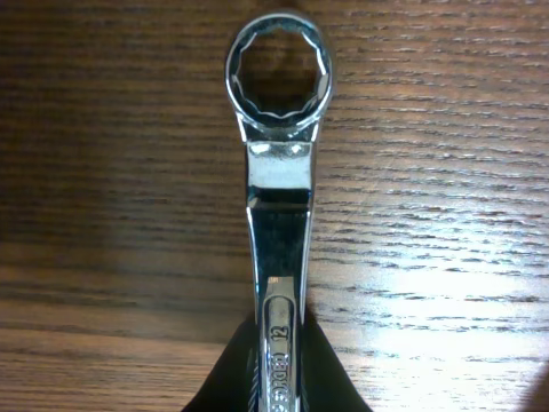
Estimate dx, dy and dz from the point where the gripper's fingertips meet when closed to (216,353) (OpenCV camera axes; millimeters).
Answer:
(-17, 5, 6)

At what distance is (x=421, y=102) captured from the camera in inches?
2.81

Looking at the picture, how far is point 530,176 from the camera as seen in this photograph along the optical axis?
0.255 ft

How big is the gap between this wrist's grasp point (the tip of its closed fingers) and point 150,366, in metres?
0.038

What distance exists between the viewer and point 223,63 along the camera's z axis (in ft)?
0.225

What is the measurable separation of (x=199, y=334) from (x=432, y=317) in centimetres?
6.0

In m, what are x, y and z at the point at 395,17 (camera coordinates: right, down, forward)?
(0.022, -0.034, 0.065)

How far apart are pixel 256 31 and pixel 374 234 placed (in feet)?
0.160

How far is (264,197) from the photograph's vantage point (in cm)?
7.7

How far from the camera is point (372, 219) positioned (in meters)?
0.082

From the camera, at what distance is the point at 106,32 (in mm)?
68

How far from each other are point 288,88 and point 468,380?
0.094m

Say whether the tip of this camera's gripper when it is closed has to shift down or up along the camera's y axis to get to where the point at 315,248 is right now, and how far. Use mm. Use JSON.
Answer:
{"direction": "up", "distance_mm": 25}

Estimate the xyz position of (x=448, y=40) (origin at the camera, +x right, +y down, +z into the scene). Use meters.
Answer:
(0.032, -0.030, 0.067)

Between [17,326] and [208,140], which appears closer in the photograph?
[208,140]

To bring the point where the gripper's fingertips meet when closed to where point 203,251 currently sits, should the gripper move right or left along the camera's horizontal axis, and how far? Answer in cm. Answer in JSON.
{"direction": "left", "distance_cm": 1.8}

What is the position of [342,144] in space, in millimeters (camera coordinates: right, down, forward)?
(14, -12, 76)

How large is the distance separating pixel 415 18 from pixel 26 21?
2.77 inches

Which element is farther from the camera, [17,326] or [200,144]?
[17,326]

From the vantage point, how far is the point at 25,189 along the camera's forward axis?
0.269 feet

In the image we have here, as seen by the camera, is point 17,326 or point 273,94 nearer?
point 273,94

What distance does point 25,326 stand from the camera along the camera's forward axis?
99mm

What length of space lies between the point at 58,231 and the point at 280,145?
2.19 inches

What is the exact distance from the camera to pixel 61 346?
0.102 metres
